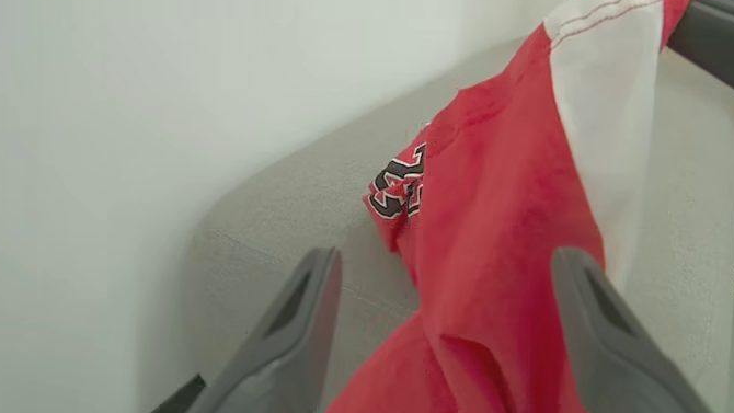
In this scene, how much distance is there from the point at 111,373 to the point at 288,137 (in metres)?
0.350

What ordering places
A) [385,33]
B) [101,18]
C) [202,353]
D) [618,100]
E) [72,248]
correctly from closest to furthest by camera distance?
[618,100]
[101,18]
[72,248]
[202,353]
[385,33]

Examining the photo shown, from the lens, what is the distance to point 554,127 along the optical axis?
0.568 feet

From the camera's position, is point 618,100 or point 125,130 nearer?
point 618,100

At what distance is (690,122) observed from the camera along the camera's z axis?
2.627 feet

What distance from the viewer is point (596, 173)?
0.555ft

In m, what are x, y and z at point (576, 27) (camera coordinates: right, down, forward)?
(0.069, -0.059, 0.167)

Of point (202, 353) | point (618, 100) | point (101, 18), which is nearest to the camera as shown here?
point (618, 100)

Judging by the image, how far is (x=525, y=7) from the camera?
1.337m

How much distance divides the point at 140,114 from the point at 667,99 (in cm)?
82.2

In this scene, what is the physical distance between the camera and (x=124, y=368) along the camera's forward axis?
0.669 meters

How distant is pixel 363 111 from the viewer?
2.910 feet

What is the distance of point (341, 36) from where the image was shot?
0.778 meters

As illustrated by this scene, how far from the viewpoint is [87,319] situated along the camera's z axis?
60.6 cm

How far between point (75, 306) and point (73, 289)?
0.019m

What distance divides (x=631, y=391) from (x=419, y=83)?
977mm

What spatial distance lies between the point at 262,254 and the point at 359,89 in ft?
1.321

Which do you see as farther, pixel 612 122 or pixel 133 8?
pixel 133 8

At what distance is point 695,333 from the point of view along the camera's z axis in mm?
421

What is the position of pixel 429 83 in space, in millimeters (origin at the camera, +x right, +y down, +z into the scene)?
(114, -218, 951)

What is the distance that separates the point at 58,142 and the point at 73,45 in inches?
3.44

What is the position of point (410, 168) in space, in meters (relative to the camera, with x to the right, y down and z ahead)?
(0.035, -0.029, 0.420)

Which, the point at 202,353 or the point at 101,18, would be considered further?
the point at 202,353
